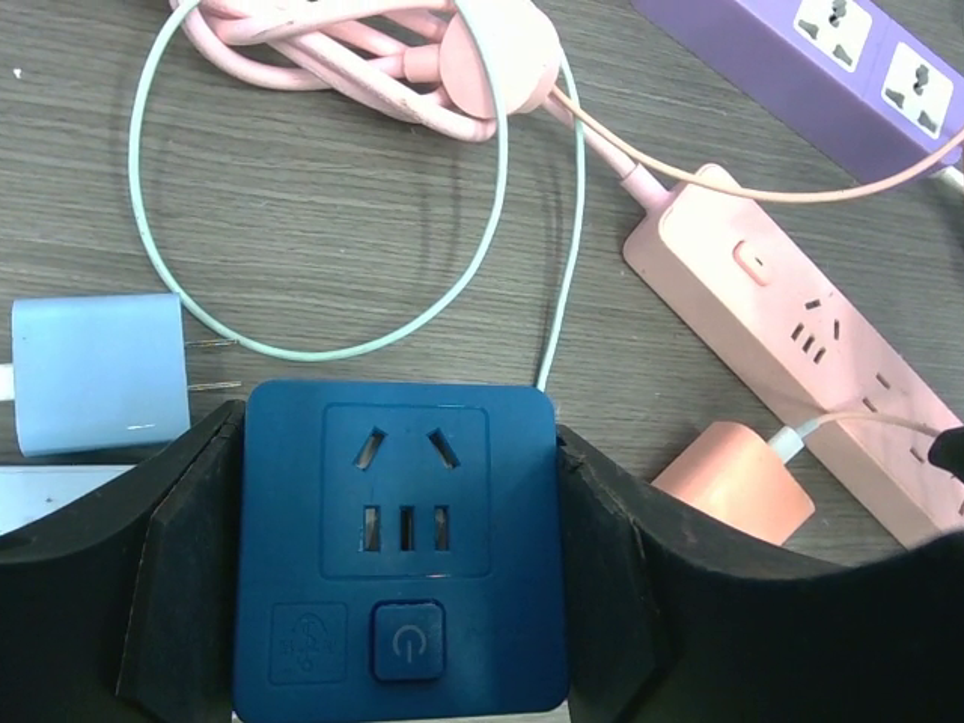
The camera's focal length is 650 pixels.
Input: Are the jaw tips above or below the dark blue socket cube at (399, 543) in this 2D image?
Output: Above.
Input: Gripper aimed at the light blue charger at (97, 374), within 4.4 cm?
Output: No.
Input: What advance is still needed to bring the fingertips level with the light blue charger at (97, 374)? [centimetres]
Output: Around 2.5 cm.
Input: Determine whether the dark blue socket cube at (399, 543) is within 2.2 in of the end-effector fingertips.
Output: Yes.
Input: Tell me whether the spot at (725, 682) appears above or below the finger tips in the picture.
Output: Below.
